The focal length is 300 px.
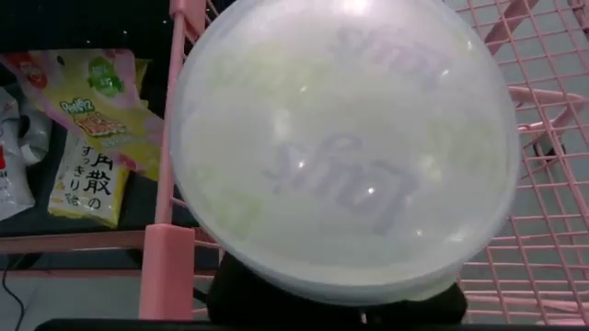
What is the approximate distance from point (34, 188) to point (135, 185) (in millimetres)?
205

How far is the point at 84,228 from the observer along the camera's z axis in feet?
1.47

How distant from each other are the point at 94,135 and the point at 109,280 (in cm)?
88.8

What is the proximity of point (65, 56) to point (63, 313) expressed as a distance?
112.6cm

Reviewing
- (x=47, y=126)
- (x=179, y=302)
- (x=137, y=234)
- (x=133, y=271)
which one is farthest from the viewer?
(x=133, y=271)

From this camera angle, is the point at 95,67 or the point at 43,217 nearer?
the point at 95,67

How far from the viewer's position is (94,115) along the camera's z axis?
0.956 ft

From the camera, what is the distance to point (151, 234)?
0.15 m

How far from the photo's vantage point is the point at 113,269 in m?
0.93

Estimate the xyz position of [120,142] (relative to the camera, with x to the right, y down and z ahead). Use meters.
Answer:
(-0.195, -0.029, 0.336)

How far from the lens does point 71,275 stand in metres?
0.97

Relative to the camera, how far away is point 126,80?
0.809 ft

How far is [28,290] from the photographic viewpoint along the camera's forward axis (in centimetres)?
103.9

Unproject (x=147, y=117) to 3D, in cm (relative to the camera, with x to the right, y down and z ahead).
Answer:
(-13.2, -4.6, 27.0)

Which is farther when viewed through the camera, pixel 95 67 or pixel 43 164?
pixel 43 164

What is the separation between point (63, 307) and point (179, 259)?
120.3cm

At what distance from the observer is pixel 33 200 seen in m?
0.49

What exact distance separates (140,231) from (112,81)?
0.25 meters

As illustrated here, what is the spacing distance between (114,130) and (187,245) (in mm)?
216

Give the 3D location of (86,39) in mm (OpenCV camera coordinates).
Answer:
(-175, -109, 252)

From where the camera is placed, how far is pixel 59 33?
0.817 feet

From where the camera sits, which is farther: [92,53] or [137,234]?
[137,234]

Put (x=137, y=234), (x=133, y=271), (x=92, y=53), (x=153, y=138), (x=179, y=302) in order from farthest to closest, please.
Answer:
(x=133, y=271) → (x=137, y=234) → (x=153, y=138) → (x=92, y=53) → (x=179, y=302)
